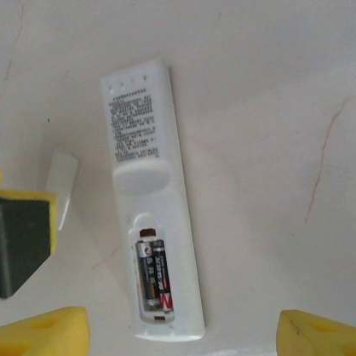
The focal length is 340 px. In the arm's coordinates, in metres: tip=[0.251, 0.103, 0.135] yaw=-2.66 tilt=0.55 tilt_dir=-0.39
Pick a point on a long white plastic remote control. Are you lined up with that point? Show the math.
Long white plastic remote control: pixel (151, 183)
Spot straight below the gripper: (256, 249)
Gap right in the picture ≈ -0.062 m
Gap up in the picture ≈ 0.040 m
Picture right, in the arm's axes = (cos(yaw), sin(yaw)) = (cos(-2.66), sin(-2.66)) = (-0.886, -0.463)
Picture up, in the arm's axes = (-sin(yaw), cos(yaw)) = (0.463, -0.886)
Move = gap right × picture right + gap up × picture up = -0.062 × (-0.886, -0.463) + 0.040 × (0.463, -0.886) = (0.073, -0.007) m
Target = tip + move = (0.251, 0.103) + (0.073, -0.007) = (0.324, 0.096) m
Length of the move = √(0.073² + (-0.007)²) = 0.073 m
Lined up (within 0.02 m)? 0.073 ≥ 0.02, so no
